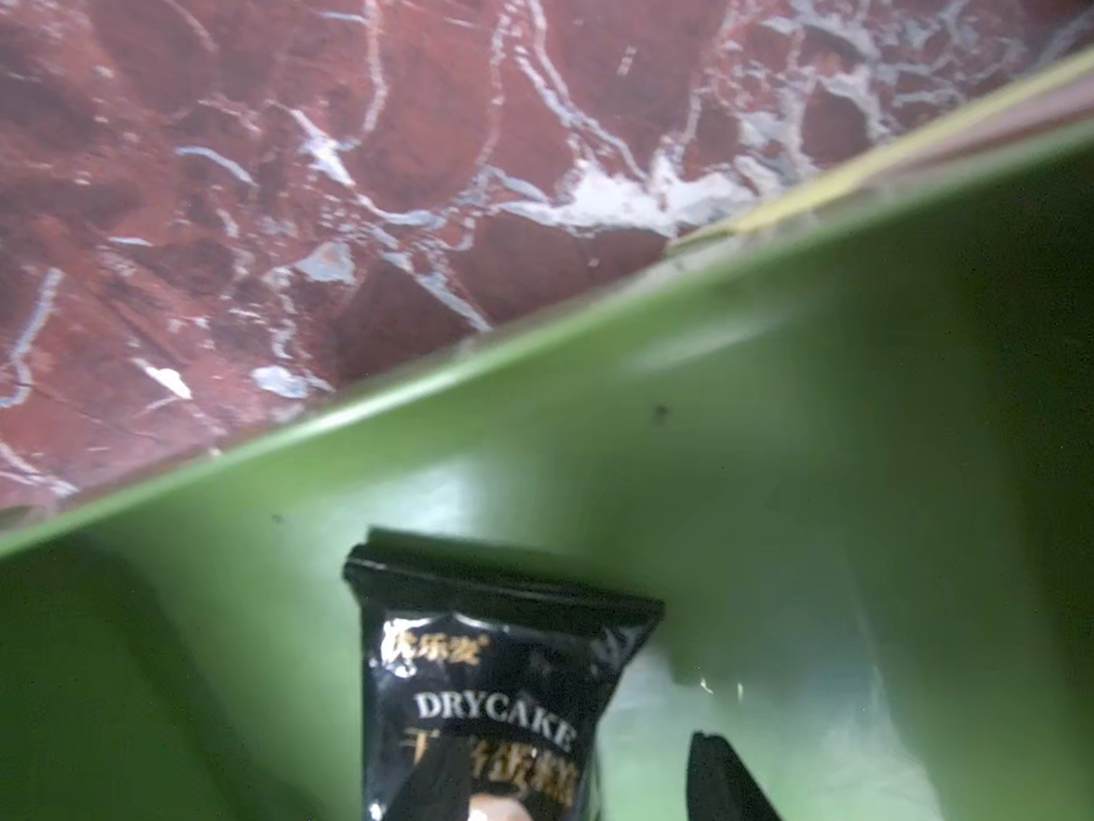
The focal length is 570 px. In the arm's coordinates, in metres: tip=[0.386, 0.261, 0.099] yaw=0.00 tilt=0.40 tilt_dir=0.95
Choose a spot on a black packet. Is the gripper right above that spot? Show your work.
Black packet: at (501, 643)
Spot straight below the gripper: (565, 717)
Offset right in the image ≈ -0.012 m
Offset up in the image ≈ 0.015 m
Image right, in the arm's axes = (cos(yaw), sin(yaw)) = (cos(0.00), sin(0.00)) = (1.000, 0.000)
Image up, in the arm's axes = (-sin(yaw), cos(yaw)) = (0.000, 1.000)
Move = offset right * image right + offset up * image up = -0.012 * (1.000, 0.000) + 0.015 * (0.000, 1.000) = (-0.012, 0.015) m
New position = tip + move = (0.386, 0.261) + (-0.012, 0.015) = (0.374, 0.276) m
Length of the move = sqrt((-0.012)^2 + 0.015^2) = 0.019 m
Lined up (within 0.02 m)? 0.019 < 0.02, so yes
